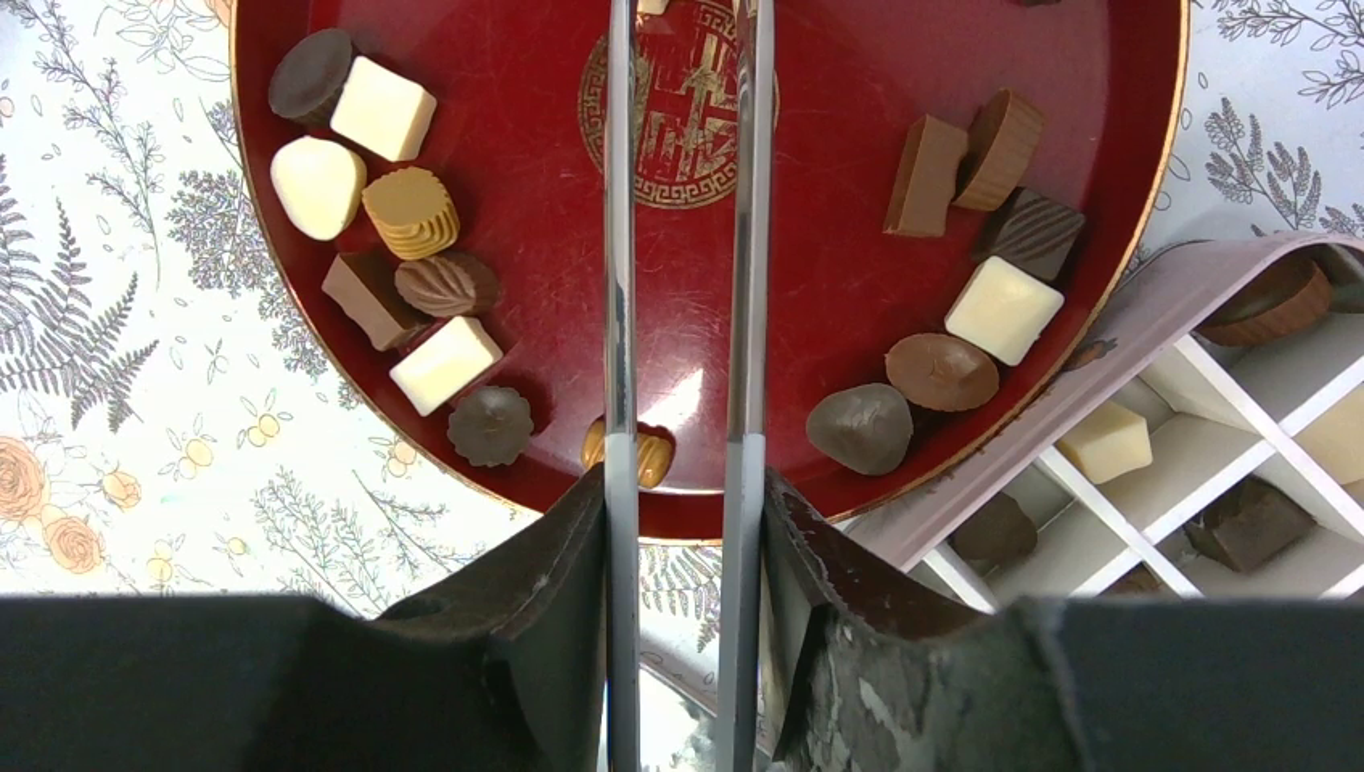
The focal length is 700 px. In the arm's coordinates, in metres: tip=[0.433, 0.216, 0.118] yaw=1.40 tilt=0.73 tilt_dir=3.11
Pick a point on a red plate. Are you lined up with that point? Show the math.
Red plate: at (883, 63)
Going straight down, the gripper lands at: (725, 400)
Error right in the image ≈ 0.052 m
Error up in the image ≈ 0.114 m
Image right, in the arm's axes = (cos(yaw), sin(yaw)) = (cos(1.40), sin(1.40)) = (0.170, 0.985)
Image up, in the arm's axes = (-sin(yaw), cos(yaw)) = (-0.985, 0.170)
Move = error right × image right + error up × image up = 0.052 × (0.170, 0.985) + 0.114 × (-0.985, 0.170) = (-0.103, 0.071) m
Goal = tip + move = (0.433, 0.216) + (-0.103, 0.071) = (0.330, 0.287) m
Distance to move = √((-0.103)² + 0.071²) = 0.125 m
Lined up (within 0.02 m)? 0.125 ≥ 0.02, so no
